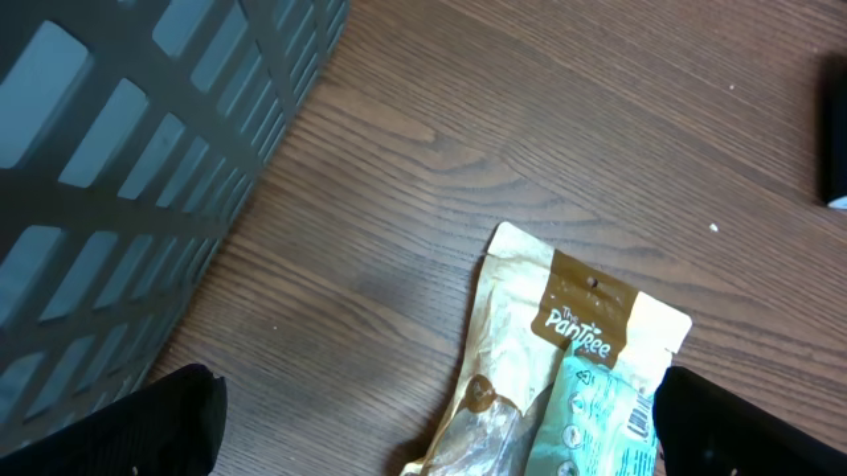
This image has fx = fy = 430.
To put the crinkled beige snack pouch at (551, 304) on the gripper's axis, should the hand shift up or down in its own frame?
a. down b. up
a.
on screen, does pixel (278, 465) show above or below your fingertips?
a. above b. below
b.
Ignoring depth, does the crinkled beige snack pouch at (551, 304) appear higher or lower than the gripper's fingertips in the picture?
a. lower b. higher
b.
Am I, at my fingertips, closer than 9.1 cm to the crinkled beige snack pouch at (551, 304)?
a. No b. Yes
a.
